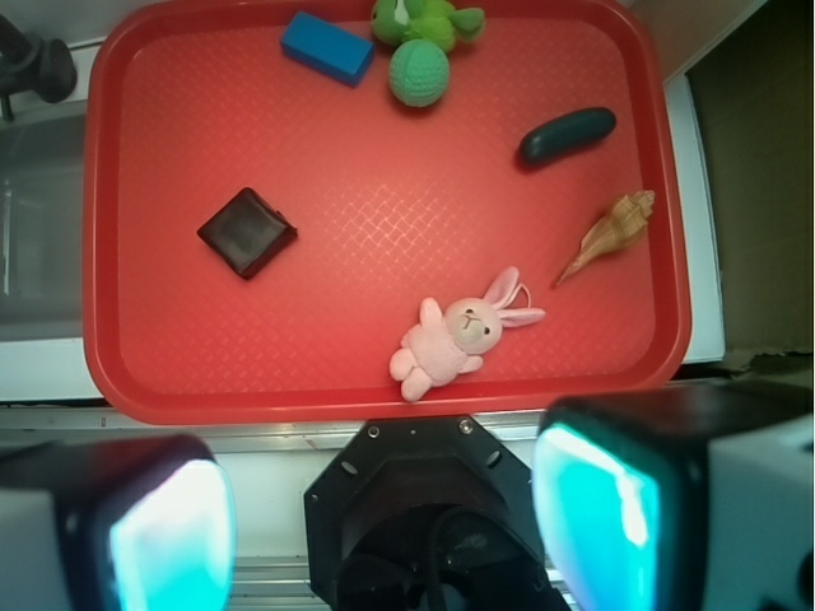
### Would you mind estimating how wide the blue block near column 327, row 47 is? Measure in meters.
0.035 meters.

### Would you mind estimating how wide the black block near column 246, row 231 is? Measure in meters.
0.043 meters.

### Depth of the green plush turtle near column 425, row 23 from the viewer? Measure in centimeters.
26.2 centimeters.

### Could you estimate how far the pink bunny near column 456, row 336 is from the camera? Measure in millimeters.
249 millimeters.

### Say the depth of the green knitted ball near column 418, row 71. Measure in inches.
10.1 inches.

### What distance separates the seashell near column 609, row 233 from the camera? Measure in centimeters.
26.2 centimeters.

